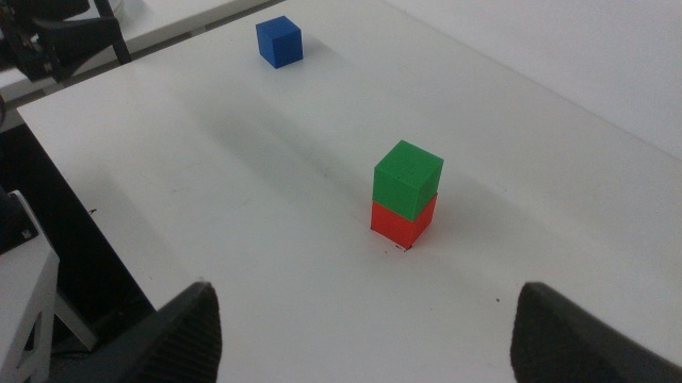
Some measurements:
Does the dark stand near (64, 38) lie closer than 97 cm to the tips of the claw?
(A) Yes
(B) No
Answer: (A)
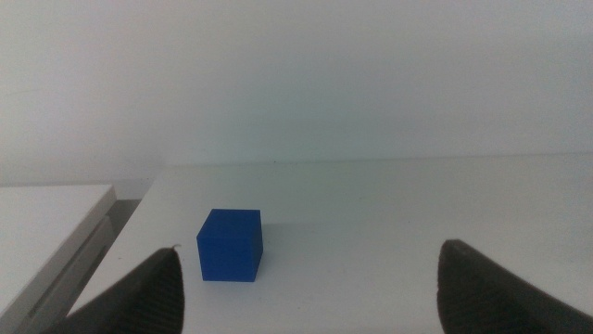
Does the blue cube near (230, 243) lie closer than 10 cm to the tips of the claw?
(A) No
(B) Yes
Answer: (A)
